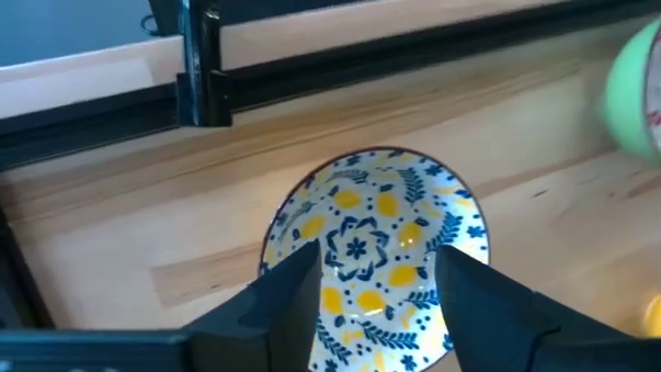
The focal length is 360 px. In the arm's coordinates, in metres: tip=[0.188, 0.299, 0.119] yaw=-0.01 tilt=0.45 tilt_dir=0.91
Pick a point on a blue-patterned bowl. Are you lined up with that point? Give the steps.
Blue-patterned bowl: pixel (384, 203)
Where the gripper would land: (323, 235)
Error right in the picture ≈ 0.037 m
Error up in the picture ≈ 0.017 m
Picture right, in the arm's axes = (cos(yaw), sin(yaw)) = (cos(-0.01), sin(-0.01)) = (1.000, -0.010)
Picture up, in the arm's axes = (-sin(yaw), cos(yaw)) = (0.010, 1.000)
Move = error right × picture right + error up × picture up = 0.037 × (1.000, -0.010) + 0.017 × (0.010, 1.000) = (0.037, 0.017) m
New position = tip + move = (0.188, 0.299) + (0.037, 0.017) = (0.225, 0.316) m
Distance to move = √(0.037² + 0.017²) = 0.041 m
Lined up (within 0.02 m)? 0.041 ≥ 0.02, so no
